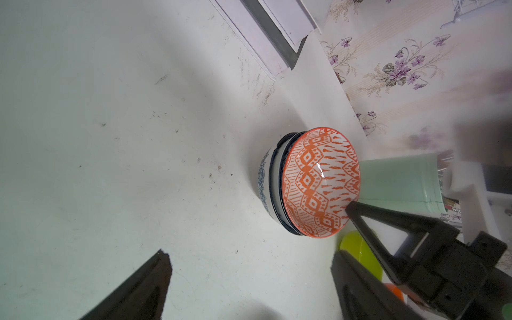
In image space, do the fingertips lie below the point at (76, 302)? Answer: no
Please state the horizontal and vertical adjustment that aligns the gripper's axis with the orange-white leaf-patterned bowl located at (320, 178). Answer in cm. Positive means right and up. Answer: [9.2, -4.6]
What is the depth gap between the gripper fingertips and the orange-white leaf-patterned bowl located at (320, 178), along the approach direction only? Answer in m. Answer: 0.144
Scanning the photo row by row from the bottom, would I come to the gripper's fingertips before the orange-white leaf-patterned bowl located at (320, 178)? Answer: yes
